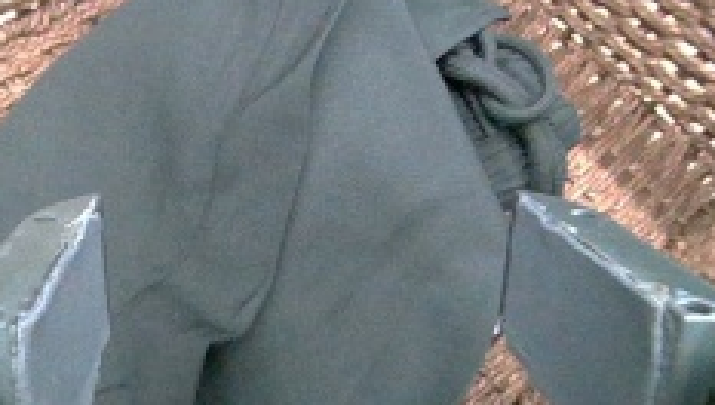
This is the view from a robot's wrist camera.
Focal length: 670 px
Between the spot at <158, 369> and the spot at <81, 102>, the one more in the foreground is the spot at <158, 369>.
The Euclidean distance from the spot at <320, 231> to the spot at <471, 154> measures 5 centimeters.
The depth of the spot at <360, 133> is 20 centimeters.
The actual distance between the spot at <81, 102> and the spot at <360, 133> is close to 9 centimeters.
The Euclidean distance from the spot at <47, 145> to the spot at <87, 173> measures 2 centimeters.
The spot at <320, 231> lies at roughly 19 centimeters from the camera.
